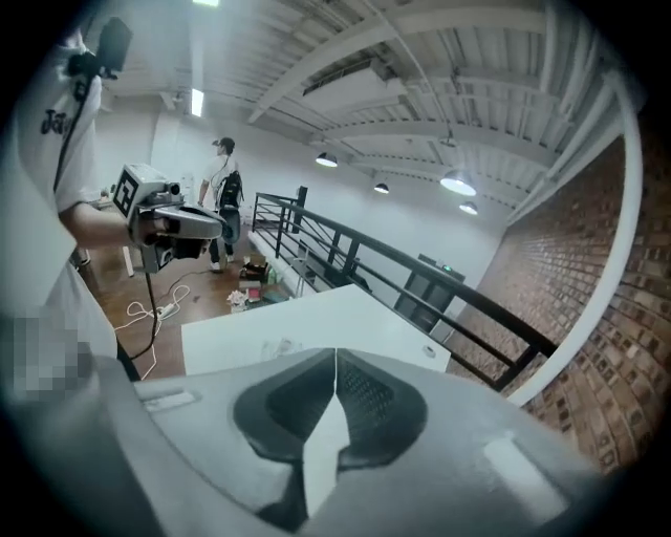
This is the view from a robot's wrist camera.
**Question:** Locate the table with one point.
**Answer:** (347, 308)

